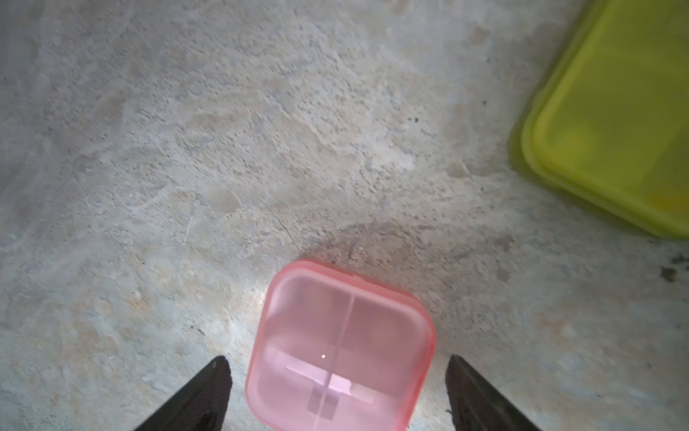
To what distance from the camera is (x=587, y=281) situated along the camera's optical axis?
0.335 ft

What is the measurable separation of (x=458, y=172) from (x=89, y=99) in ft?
0.64

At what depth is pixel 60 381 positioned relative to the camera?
152mm

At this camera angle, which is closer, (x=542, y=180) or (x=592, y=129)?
(x=592, y=129)

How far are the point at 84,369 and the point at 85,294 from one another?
0.148ft

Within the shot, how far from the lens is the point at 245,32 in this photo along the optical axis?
11.7 centimetres

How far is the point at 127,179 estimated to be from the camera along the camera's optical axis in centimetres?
13.3

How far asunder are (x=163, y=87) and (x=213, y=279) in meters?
0.10

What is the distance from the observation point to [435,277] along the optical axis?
0.367 feet

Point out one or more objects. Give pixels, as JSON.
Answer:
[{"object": "pink box", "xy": [341, 321]}]

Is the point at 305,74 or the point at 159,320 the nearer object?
the point at 305,74

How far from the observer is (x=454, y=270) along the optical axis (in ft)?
0.36

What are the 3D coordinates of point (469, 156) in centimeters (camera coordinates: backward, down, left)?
(-10.5, -2.9, -5.9)

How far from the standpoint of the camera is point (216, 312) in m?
0.13

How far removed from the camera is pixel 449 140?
106 mm

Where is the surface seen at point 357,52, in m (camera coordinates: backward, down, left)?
(-0.110, -0.074, -0.011)

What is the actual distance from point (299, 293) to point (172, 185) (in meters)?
0.09
